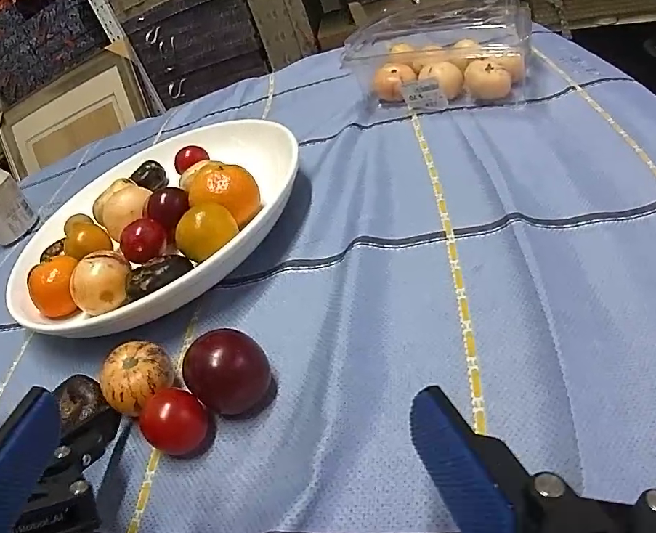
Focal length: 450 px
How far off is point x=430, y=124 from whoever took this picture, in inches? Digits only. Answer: 14.1
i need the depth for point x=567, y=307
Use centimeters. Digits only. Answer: 19.1
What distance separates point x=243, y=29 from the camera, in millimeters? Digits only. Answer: 1209
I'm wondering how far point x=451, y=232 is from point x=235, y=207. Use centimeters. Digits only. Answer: 13.6
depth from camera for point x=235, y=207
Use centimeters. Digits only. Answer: 28.2
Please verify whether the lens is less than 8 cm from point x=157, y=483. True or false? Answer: false
